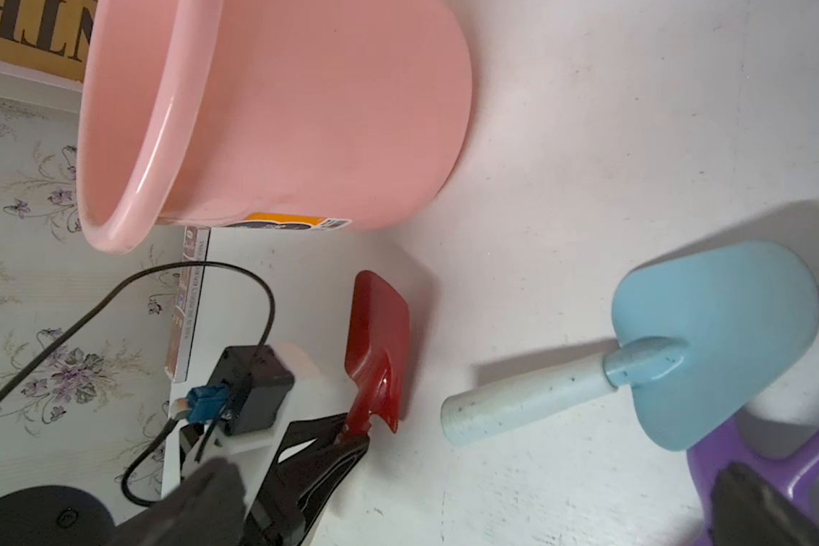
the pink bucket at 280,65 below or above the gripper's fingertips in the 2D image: above
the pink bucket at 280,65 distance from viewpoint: 215 millimeters
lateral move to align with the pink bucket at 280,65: left: 84 millimeters
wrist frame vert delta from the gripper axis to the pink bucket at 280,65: up: 45 millimeters
